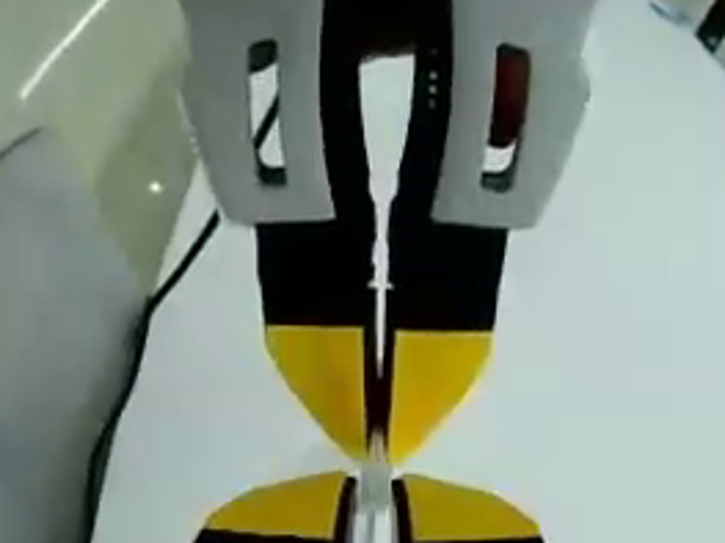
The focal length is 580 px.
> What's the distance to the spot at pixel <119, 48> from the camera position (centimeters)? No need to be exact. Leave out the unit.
232
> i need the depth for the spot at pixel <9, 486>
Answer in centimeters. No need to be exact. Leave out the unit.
29
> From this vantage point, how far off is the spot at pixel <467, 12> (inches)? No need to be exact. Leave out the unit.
4
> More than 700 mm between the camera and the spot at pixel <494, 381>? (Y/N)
N
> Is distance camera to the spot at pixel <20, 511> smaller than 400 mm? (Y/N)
Y
